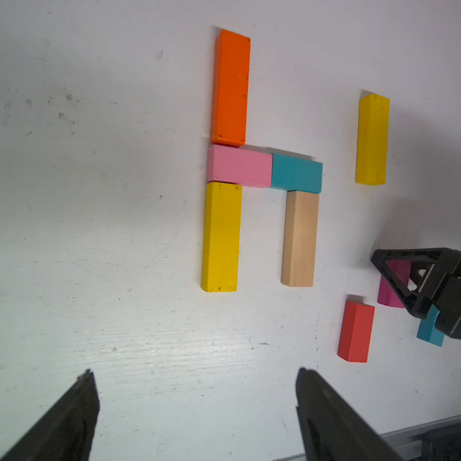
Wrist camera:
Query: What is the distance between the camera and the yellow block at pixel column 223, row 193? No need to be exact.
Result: 0.23 m.
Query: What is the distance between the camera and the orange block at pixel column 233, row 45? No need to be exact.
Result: 0.23 m.
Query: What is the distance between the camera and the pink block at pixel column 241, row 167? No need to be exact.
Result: 0.23 m.
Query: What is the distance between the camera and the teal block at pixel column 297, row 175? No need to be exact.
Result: 0.25 m.
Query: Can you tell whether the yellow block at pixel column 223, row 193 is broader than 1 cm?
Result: yes
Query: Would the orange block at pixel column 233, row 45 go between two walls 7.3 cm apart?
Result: yes
